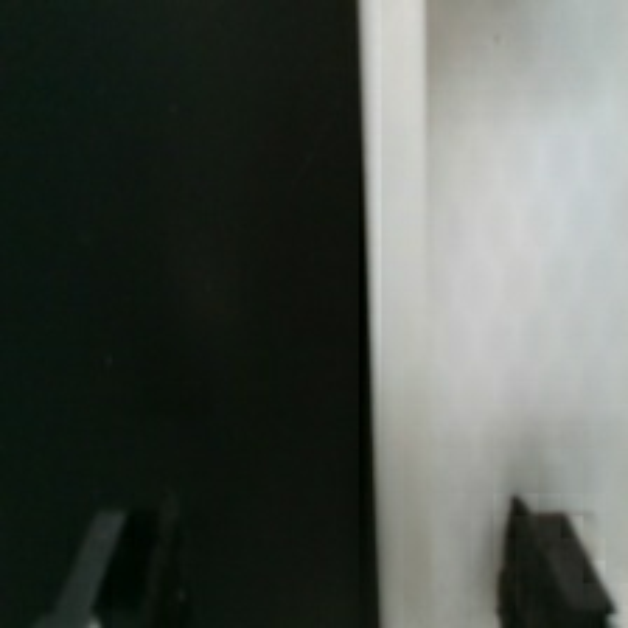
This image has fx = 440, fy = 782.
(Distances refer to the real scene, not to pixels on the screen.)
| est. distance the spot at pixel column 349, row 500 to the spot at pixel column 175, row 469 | 3.7 centimetres |
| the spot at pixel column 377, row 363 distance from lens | 8.6 centimetres |
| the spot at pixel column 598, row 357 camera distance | 8.2 centimetres |
